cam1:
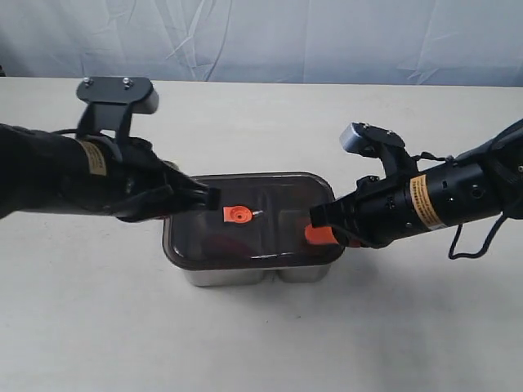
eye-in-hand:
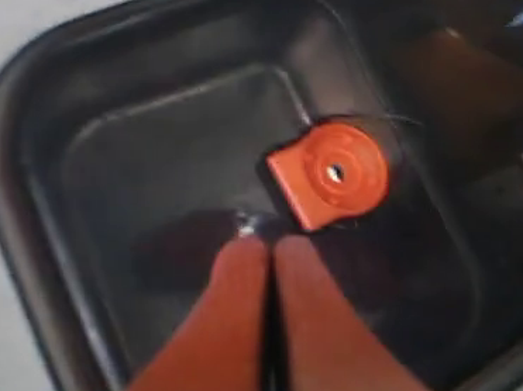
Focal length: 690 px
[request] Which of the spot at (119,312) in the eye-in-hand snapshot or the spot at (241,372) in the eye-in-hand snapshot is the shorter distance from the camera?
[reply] the spot at (241,372) in the eye-in-hand snapshot
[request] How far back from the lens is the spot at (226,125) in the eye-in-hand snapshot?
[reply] 11.0 in
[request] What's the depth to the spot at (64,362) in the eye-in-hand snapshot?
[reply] 7.3 in
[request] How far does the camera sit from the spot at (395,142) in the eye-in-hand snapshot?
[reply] 9.9 in
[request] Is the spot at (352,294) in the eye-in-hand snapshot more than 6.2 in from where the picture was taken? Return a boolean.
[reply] true
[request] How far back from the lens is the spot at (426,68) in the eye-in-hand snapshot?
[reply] 11.4 in
